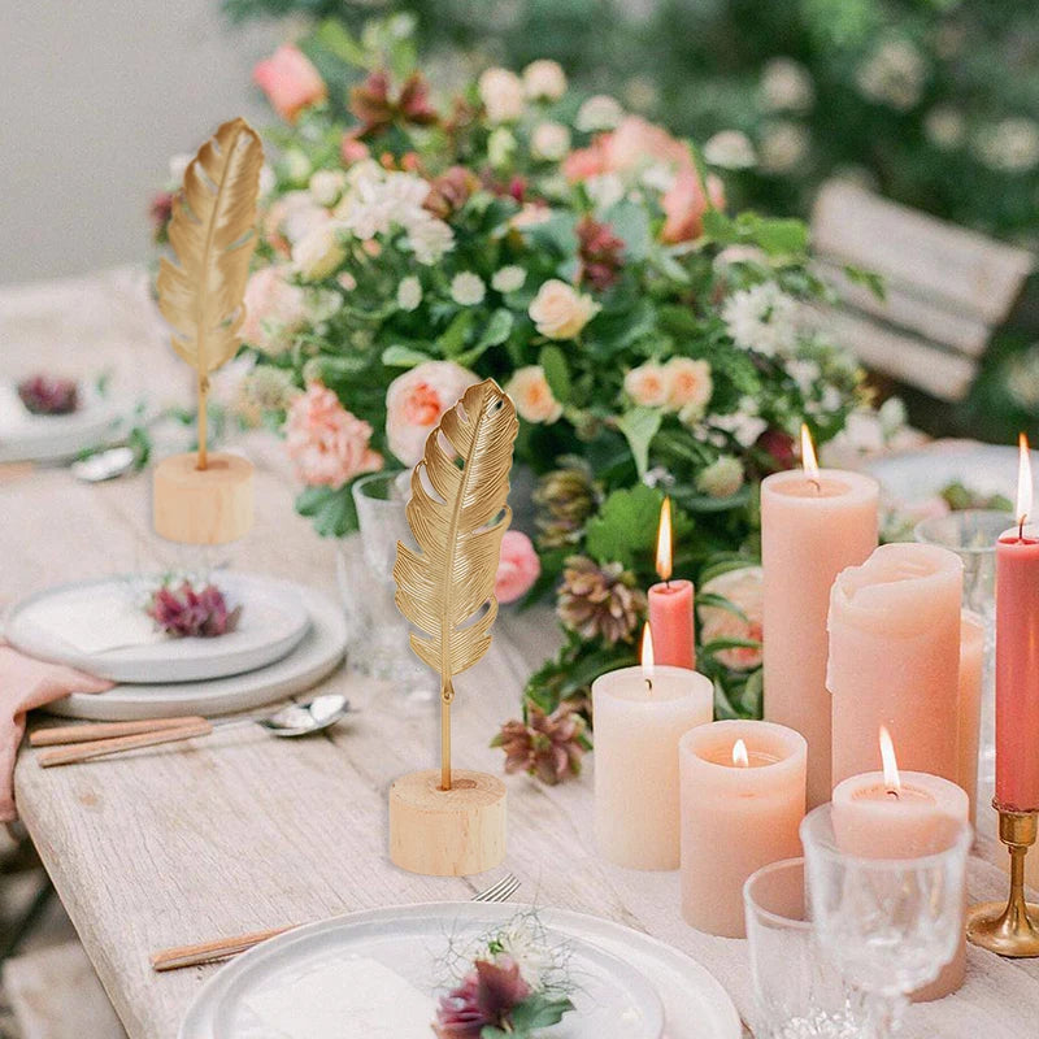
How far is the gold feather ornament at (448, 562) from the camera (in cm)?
181.4
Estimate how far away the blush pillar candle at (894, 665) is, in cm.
177.3
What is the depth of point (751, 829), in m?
1.796
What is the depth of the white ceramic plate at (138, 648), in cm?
221.4
